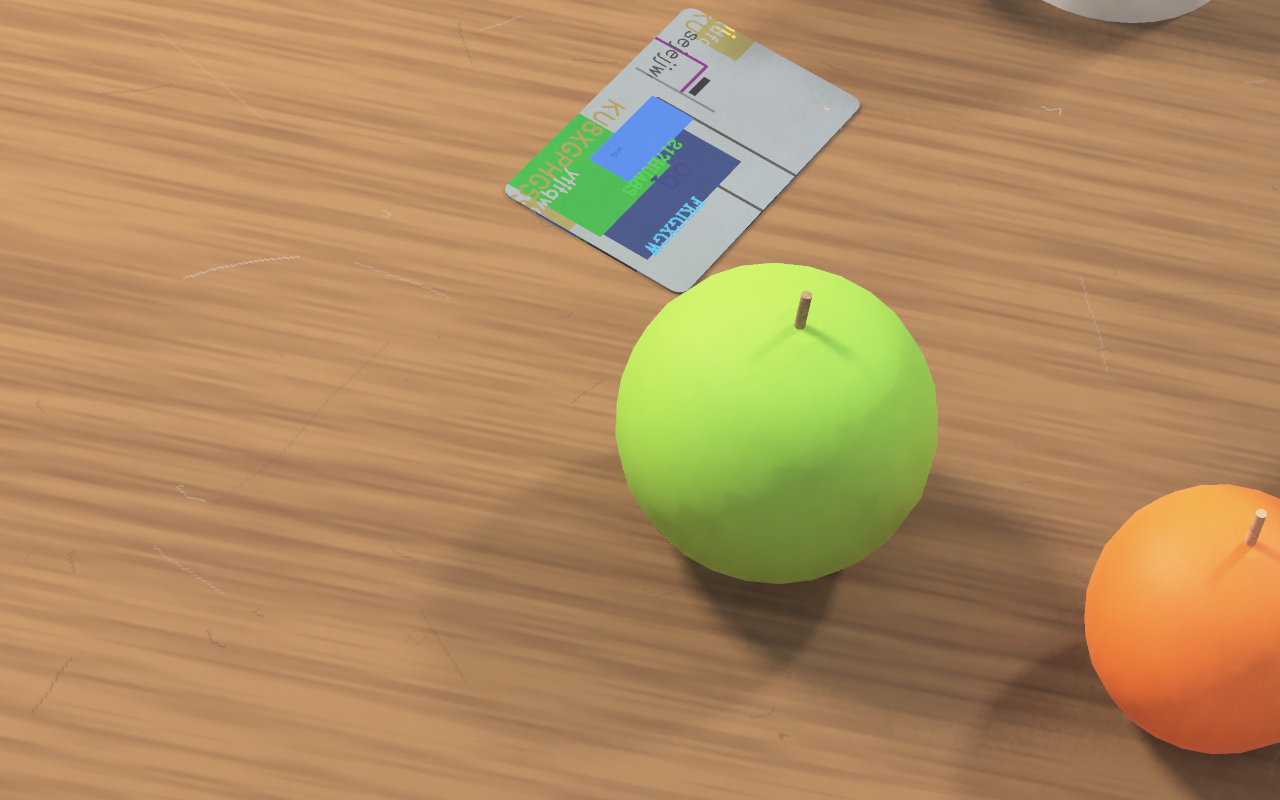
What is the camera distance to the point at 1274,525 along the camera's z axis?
0.88 m

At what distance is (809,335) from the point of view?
34.65 inches

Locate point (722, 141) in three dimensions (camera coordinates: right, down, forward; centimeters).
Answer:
(2.1, -6.5, 100.8)

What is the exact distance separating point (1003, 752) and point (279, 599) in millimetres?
166

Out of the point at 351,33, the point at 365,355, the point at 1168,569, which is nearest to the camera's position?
the point at 1168,569

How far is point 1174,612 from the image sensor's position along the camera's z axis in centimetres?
86.8

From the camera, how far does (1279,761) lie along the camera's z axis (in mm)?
905

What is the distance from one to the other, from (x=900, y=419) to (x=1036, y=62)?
19.0 centimetres

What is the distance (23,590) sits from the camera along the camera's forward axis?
35.13 inches

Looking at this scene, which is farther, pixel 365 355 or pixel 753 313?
pixel 365 355

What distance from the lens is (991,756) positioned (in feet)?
2.94

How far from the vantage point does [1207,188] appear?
1.02 metres

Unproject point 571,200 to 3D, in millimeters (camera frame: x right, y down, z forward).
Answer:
(-17, -49, 989)

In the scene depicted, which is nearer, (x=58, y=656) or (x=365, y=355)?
(x=58, y=656)

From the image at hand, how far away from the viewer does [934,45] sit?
3.417ft

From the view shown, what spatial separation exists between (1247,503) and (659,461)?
5.11 inches

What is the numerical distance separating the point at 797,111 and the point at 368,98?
10.9 centimetres

